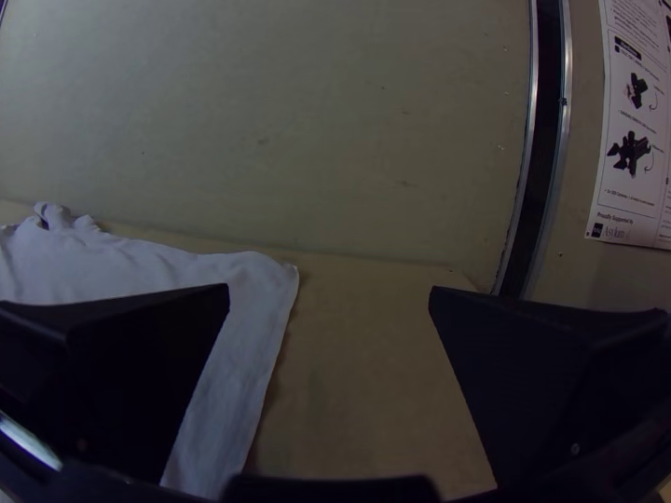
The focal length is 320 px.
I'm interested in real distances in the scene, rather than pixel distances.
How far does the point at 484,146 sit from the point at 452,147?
6.5cm

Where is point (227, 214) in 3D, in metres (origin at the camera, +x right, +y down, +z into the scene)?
(-0.199, -0.065, 0.567)

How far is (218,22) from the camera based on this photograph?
17.71 inches

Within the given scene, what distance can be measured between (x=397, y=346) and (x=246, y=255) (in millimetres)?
247

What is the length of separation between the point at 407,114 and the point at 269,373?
1.503 ft

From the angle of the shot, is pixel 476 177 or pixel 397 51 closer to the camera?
pixel 397 51

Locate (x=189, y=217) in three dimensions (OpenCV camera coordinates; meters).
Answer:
(-0.280, -0.060, 0.568)

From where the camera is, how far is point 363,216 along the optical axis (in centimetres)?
56.6

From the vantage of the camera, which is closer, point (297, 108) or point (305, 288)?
point (305, 288)

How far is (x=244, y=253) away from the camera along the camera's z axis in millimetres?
454

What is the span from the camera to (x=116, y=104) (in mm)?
493

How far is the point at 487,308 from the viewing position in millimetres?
75

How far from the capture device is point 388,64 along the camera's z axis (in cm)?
47.9

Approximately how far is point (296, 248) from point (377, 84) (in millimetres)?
327

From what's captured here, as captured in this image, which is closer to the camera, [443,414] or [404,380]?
[443,414]

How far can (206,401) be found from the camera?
223 mm

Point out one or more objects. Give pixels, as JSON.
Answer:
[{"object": "white poster", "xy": [663, 130]}]

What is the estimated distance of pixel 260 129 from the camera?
0.519m
